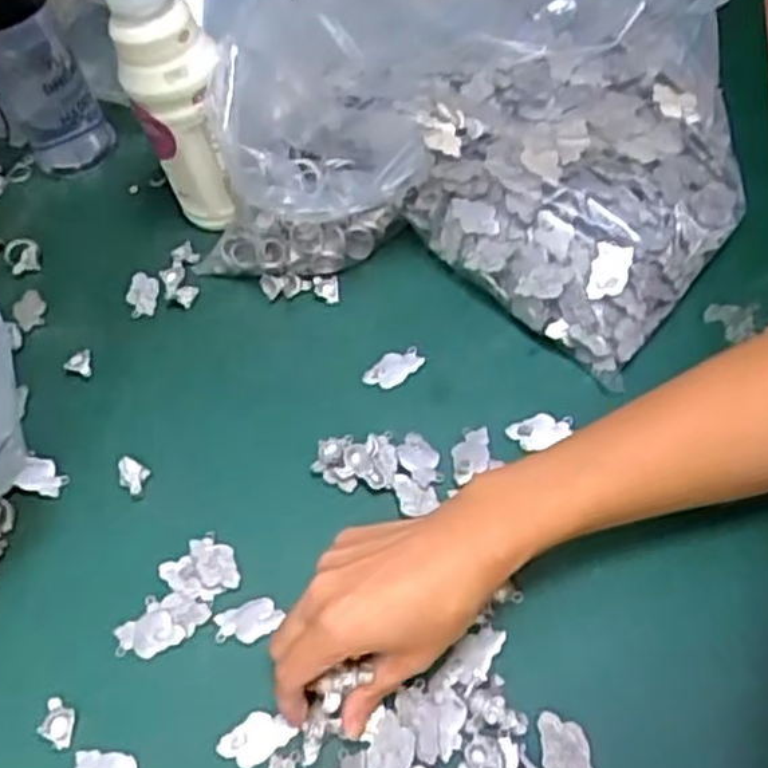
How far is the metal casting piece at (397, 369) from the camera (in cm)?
57.5
